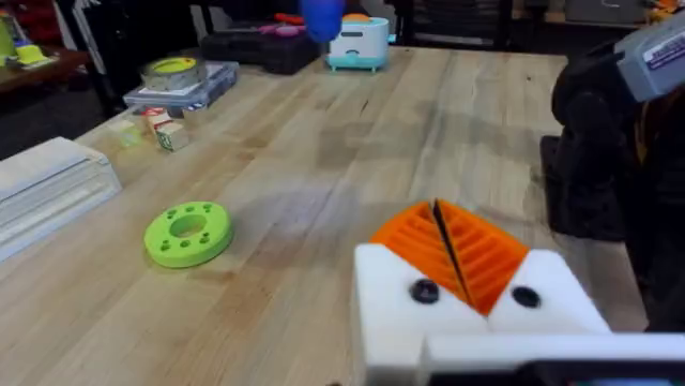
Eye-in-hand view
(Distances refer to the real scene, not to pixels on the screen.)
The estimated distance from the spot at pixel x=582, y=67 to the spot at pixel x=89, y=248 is 53.6 cm.
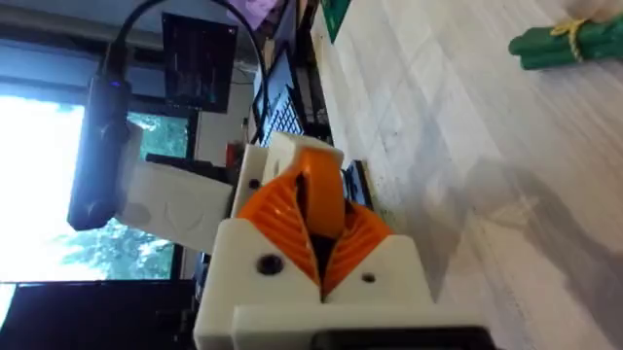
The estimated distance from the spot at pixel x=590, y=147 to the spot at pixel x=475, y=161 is 9.1 cm.
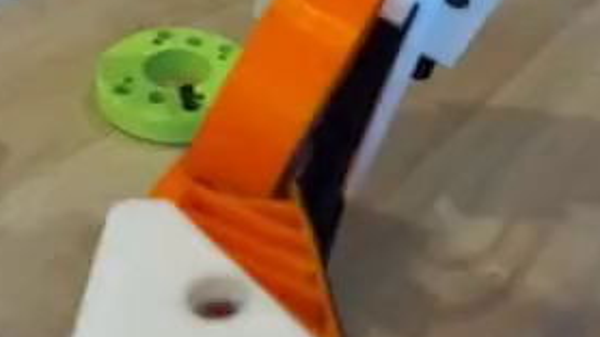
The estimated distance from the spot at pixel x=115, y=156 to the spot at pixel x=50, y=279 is 8.2 cm.
